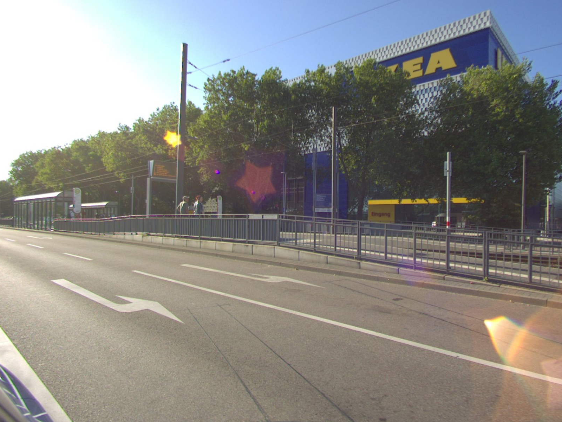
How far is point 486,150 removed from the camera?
33206 mm

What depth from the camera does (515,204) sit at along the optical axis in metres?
31.1

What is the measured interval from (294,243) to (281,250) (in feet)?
5.96

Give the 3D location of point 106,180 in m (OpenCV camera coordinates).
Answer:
(-33.41, -5.55, 67.88)

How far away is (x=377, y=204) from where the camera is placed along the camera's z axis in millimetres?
62404

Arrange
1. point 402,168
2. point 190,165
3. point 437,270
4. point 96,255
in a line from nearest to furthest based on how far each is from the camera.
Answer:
point 437,270 → point 96,255 → point 402,168 → point 190,165

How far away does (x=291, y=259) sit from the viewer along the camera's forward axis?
1003 centimetres

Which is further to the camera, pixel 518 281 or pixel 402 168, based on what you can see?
pixel 402 168

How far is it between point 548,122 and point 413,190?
13936 millimetres

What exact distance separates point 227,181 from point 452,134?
26542 millimetres

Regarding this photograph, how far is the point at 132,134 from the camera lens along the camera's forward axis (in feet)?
241

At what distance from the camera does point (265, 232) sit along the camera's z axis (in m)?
11.0

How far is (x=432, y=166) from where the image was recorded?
3810cm

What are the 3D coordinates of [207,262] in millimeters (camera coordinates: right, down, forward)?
(-2265, 1552, 10904)

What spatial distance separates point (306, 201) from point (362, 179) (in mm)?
33657

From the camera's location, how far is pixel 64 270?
9.51 metres

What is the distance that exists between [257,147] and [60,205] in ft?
64.5

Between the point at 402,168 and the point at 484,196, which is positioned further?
the point at 402,168

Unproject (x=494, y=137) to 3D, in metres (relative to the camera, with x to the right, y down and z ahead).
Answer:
(20.29, -6.77, 32.77)

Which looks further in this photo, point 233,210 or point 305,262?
point 233,210

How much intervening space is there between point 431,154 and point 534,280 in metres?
33.7

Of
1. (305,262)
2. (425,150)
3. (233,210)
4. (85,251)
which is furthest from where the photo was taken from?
(233,210)

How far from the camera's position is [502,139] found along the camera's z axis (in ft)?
101
